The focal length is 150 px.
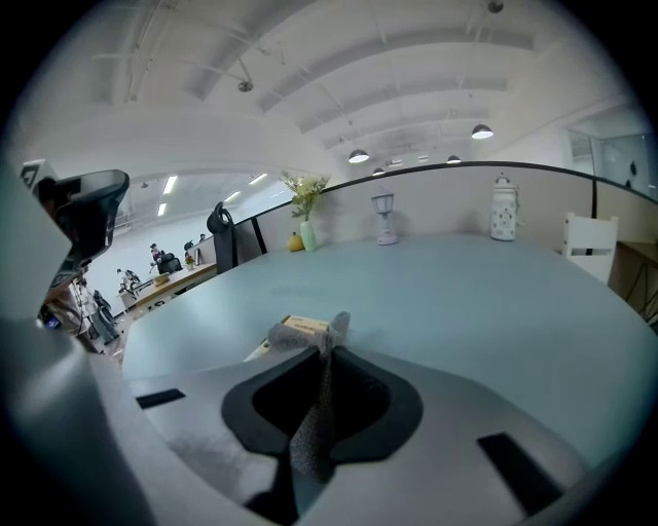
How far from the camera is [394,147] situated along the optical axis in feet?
14.415

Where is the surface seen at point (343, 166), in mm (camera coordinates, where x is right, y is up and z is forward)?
(588, 4050, 5572)

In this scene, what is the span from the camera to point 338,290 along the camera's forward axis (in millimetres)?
275

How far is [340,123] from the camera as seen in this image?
3.337 metres

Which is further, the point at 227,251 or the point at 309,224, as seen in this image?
the point at 227,251

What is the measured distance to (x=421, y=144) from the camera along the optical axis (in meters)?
3.970

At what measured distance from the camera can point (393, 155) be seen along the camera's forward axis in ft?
15.005

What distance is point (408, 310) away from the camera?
181 millimetres

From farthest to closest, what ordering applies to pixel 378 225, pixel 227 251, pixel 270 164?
1. pixel 270 164
2. pixel 227 251
3. pixel 378 225

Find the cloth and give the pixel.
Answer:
[314,412]

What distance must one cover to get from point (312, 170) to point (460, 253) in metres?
4.679

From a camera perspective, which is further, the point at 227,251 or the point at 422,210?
the point at 227,251

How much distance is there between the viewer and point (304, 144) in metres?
3.618

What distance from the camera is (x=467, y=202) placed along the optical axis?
408 millimetres

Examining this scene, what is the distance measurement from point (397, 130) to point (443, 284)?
234.51 inches

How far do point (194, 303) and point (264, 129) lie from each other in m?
3.804

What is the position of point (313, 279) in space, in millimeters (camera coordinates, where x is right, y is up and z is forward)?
(-37, -29, 346)

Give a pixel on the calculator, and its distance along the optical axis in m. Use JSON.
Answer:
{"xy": [303, 326], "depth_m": 0.173}

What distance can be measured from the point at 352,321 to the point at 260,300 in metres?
0.202
